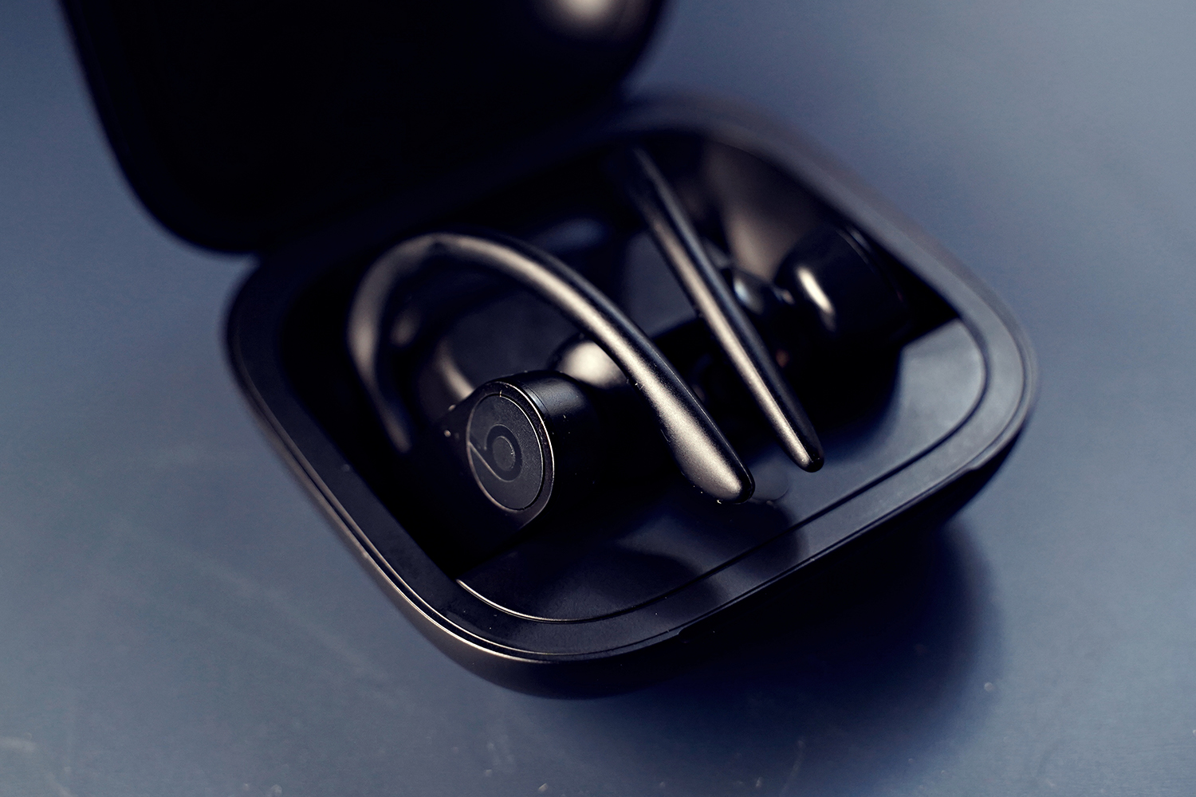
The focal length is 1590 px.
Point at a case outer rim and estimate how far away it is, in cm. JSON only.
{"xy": [820, 534], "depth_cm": 17.3}
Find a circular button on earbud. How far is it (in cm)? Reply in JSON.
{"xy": [505, 452], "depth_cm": 17.4}
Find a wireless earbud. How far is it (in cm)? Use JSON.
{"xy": [535, 407], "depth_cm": 17.0}
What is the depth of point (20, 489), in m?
0.210
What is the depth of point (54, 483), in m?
0.211
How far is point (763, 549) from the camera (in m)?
0.172
